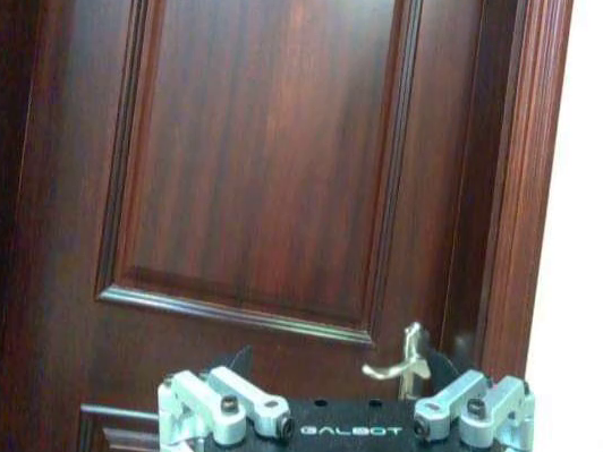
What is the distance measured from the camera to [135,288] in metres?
0.567

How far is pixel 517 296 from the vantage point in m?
0.511

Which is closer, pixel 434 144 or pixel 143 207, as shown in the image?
pixel 143 207

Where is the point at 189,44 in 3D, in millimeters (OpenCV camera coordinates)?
(-169, -208, 573)

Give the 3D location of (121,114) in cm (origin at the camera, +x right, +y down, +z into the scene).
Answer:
(-26.5, -12.4, 56.0)

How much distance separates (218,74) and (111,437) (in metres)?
0.446

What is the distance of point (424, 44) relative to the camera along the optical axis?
61.4 centimetres

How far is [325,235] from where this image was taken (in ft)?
1.969

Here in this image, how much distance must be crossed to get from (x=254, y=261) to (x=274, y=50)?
25.3 centimetres

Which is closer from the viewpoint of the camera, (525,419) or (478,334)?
(525,419)

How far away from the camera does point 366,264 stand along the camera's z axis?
0.608 metres

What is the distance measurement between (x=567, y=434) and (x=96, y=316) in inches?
28.95

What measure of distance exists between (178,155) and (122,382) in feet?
0.887

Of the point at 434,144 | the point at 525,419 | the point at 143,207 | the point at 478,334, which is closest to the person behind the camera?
the point at 525,419

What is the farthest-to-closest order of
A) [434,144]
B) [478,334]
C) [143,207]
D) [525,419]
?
[434,144], [143,207], [478,334], [525,419]

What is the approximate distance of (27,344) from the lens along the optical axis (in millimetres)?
544

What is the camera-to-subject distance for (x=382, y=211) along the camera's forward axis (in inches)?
24.01

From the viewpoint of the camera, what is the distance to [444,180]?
24.38 inches

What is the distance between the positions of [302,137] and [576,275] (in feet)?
1.515

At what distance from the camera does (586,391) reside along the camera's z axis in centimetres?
54.9

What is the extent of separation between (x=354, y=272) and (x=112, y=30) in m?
0.458

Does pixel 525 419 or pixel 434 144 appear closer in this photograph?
pixel 525 419

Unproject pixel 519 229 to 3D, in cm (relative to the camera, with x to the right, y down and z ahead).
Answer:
(31.8, 0.3, 51.5)
